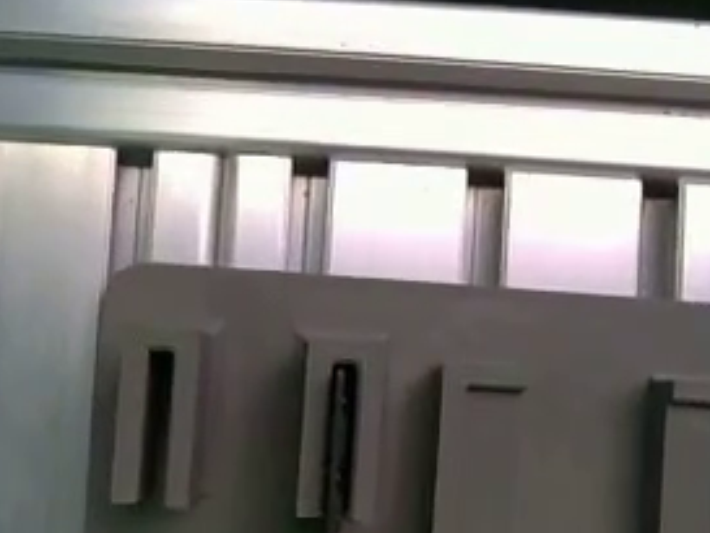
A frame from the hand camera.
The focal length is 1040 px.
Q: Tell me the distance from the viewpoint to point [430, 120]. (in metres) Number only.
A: 0.235
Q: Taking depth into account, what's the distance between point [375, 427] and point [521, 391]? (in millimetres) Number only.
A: 35
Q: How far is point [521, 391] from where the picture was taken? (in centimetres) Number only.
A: 21.6
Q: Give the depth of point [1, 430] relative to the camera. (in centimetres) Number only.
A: 21.9
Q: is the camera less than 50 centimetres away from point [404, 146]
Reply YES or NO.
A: YES
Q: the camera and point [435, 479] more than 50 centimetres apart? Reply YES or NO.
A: NO
